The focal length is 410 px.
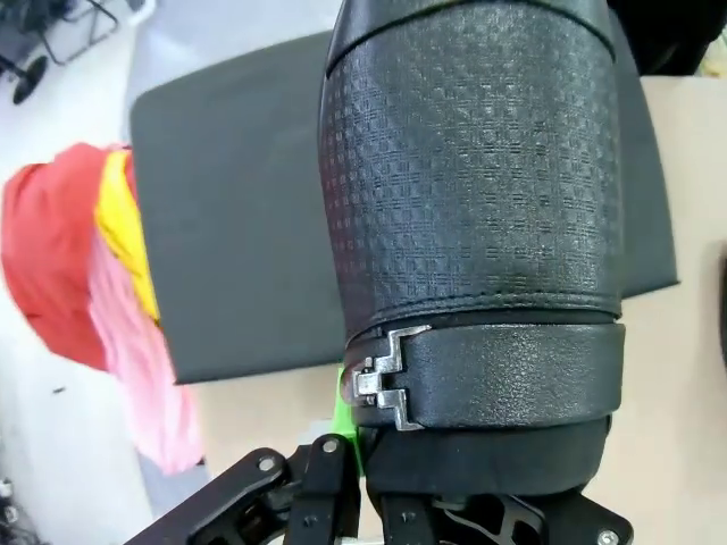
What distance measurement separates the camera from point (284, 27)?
1.500 m

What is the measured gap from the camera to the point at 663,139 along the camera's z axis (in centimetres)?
34.7

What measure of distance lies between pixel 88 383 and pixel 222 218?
5.226 ft

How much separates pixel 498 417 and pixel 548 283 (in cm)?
2.7

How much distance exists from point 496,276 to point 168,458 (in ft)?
3.297

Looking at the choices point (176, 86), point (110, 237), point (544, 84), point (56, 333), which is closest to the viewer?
point (544, 84)

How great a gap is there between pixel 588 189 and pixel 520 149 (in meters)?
0.017

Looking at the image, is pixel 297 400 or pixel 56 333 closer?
pixel 297 400

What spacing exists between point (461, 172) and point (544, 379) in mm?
42

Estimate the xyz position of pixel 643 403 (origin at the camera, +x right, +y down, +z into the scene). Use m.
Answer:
(0.266, 0.119, 0.319)

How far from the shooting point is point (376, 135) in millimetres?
82

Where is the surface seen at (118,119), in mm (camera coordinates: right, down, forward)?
(-1149, -744, 1576)

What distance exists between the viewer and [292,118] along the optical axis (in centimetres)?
28.6

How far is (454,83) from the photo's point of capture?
73 mm

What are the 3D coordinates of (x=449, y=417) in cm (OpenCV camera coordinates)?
(1.6, 2.7, 7.6)

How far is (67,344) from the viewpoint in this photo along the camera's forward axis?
2.332 ft

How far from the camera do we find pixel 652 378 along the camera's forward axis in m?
0.321

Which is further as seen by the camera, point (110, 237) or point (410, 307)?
point (110, 237)

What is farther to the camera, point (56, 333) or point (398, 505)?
point (56, 333)

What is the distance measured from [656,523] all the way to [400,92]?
46.9 centimetres

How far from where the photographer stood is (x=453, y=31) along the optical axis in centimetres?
7.0

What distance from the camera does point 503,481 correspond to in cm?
7.2

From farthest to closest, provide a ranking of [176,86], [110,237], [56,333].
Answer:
[56,333], [110,237], [176,86]
